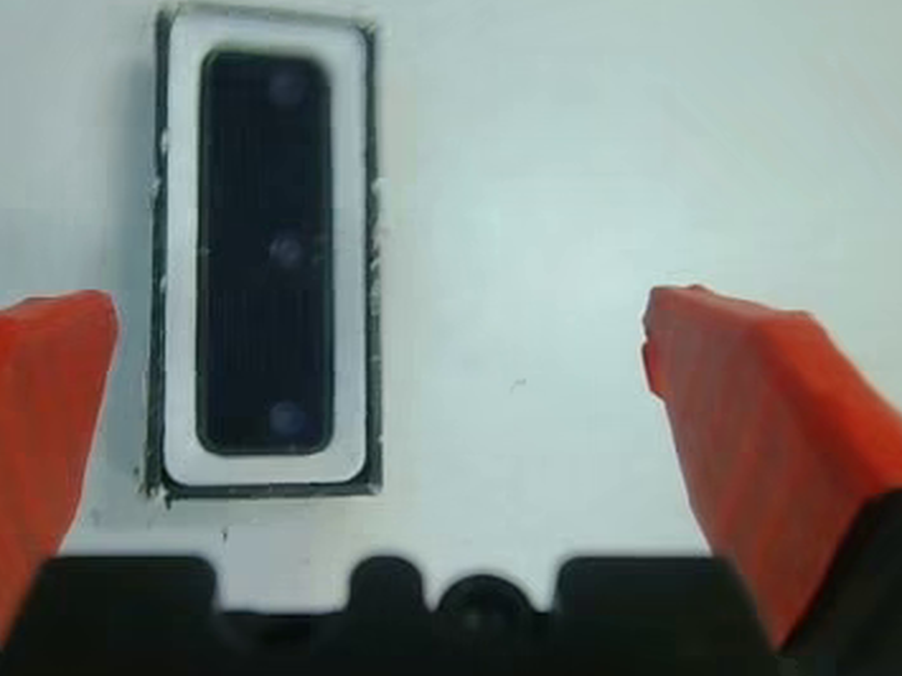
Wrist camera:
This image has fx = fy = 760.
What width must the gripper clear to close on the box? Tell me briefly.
The width across the box works out to 47 mm.

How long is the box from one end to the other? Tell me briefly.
Taking its longest dimension, the box measures about 107 mm.

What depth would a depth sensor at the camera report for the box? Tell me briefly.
The distance between the lens and the box is 161 mm.

